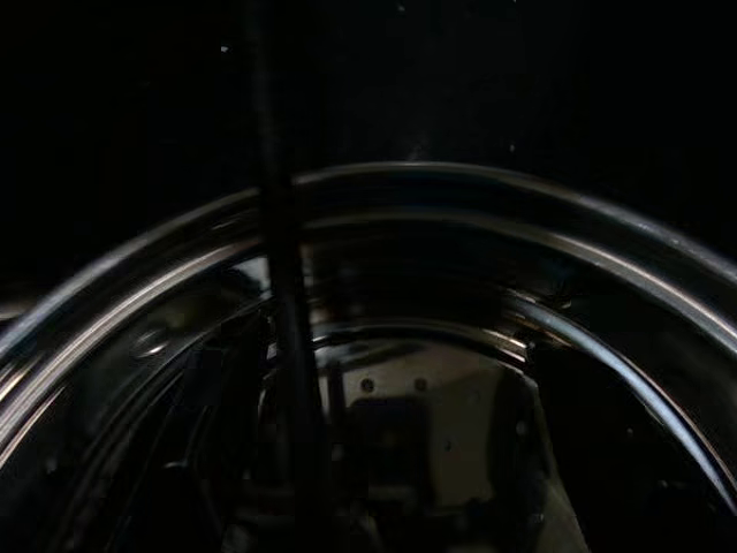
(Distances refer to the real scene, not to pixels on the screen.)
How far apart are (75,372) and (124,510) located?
7.0cm

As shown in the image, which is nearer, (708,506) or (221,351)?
(708,506)

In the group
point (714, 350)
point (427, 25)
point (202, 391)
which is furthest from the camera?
point (427, 25)

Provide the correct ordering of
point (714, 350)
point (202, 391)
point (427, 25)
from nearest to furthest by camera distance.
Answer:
1. point (202, 391)
2. point (714, 350)
3. point (427, 25)

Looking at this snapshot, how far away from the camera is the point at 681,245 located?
116mm

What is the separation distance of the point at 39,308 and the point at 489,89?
0.485 ft

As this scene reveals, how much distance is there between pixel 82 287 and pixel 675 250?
5.64 inches

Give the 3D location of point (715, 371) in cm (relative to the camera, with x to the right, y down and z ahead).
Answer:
(8.5, 2.5, 11.4)

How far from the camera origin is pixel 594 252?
0.12 m

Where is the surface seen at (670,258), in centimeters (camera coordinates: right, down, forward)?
(7.5, -0.3, 11.6)

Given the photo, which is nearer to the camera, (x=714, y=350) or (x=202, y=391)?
(x=202, y=391)

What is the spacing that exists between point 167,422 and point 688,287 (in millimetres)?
119

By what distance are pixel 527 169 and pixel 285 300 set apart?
3.44 inches

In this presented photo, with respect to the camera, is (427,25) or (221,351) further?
(427,25)

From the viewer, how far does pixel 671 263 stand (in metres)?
0.12

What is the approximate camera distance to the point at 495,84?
0.16m

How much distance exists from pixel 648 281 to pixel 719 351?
0.90 inches

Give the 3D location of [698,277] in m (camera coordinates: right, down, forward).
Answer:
(0.081, 0.002, 0.114)

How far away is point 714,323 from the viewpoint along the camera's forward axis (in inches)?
4.43

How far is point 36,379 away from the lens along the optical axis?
0.12 m

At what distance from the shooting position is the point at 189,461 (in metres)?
0.07

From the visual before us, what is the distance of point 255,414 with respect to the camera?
0.10 m

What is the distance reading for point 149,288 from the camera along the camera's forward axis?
111 millimetres
